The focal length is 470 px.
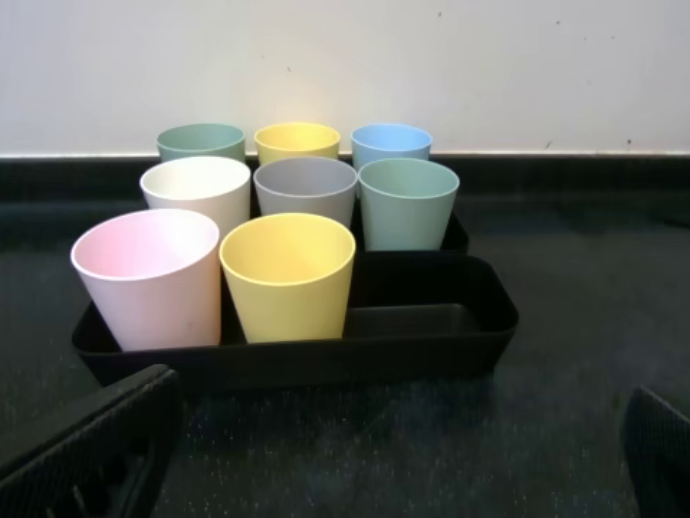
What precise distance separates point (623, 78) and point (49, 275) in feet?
1.88

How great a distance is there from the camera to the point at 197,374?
10.62 inches

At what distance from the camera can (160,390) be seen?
10.0cm

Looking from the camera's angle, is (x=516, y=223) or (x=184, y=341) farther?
(x=516, y=223)

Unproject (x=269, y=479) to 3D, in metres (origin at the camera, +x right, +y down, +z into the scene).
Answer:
(-0.038, 0.112, 0.237)

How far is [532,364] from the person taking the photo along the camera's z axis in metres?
0.30

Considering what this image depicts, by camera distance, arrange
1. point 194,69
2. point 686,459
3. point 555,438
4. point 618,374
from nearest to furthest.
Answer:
1. point 686,459
2. point 555,438
3. point 618,374
4. point 194,69

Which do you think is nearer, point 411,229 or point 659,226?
point 411,229

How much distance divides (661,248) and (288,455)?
40.2 centimetres

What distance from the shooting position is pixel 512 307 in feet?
0.94

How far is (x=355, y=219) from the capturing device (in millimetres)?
367

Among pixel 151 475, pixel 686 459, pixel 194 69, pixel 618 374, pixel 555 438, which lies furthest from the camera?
pixel 194 69

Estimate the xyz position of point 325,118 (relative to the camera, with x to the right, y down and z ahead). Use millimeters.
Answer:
(-18, -140, 470)

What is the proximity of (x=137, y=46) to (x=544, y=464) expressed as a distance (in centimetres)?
45.8

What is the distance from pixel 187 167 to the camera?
36.3cm

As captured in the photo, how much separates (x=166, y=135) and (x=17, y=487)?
1.252ft

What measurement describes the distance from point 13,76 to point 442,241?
41.3cm

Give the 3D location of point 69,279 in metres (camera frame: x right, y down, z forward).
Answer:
(-0.220, 0.017, 0.389)

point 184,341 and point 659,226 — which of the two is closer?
point 184,341

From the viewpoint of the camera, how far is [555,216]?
0.48 m

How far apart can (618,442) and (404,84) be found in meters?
0.36

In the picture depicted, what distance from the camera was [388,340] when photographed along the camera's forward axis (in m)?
0.26

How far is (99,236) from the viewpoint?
26.8 cm
